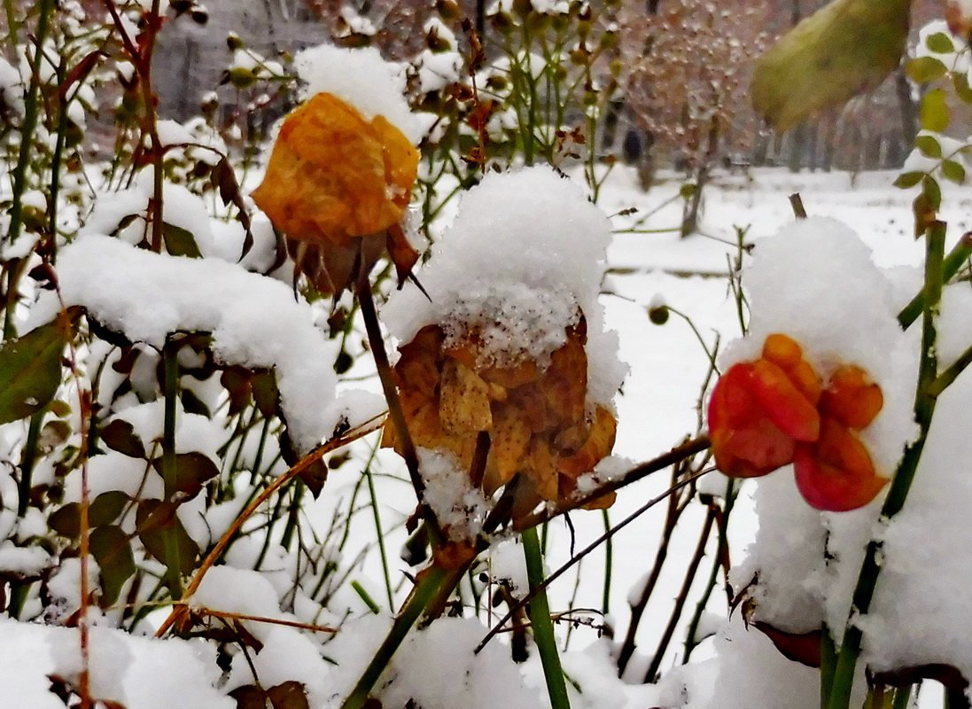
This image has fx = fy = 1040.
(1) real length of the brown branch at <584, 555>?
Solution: 9.7 centimetres
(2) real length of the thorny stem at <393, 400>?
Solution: 8.4 centimetres
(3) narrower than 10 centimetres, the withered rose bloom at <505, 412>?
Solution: yes
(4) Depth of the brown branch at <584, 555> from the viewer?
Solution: 34.3 centimetres
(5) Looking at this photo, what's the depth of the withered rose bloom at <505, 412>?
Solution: 30.0 centimetres
